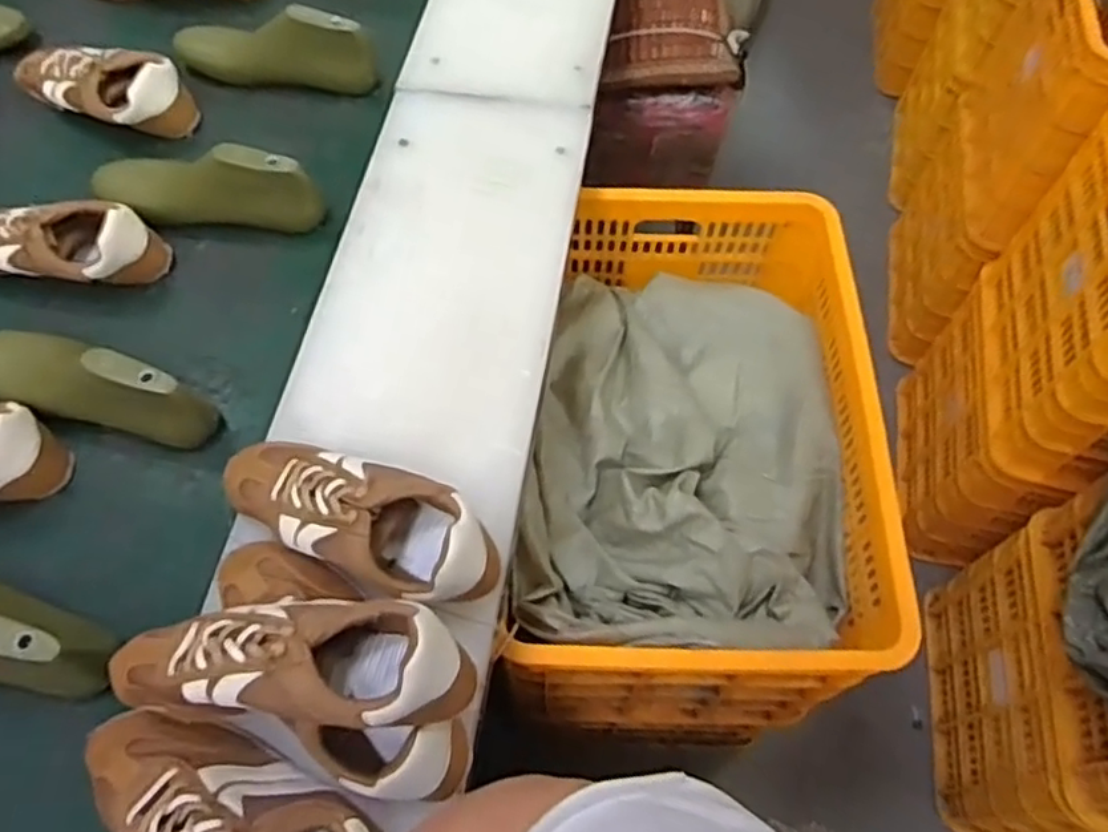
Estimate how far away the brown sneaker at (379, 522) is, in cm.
66.1
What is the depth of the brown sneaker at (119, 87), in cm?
99.7
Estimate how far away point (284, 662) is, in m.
0.506
